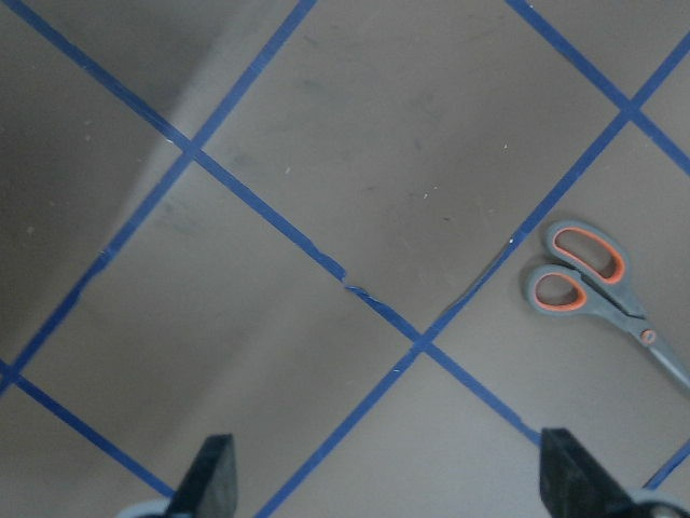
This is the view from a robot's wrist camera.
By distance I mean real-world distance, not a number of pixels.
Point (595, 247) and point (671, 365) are 4.8 in apart.
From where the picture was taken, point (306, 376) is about 16.3 in away.
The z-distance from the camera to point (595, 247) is 15.7 in.
